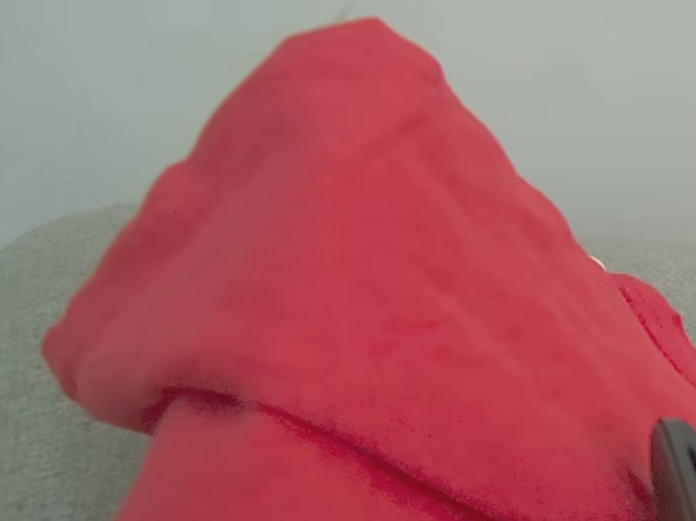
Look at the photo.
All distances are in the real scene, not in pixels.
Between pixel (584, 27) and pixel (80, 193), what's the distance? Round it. 15 in
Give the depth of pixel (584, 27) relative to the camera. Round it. 19 in
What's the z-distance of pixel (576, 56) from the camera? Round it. 20 in
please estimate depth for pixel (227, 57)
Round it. 19 in
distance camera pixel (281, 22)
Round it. 19 in
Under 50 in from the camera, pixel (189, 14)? yes
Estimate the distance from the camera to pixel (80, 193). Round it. 21 in
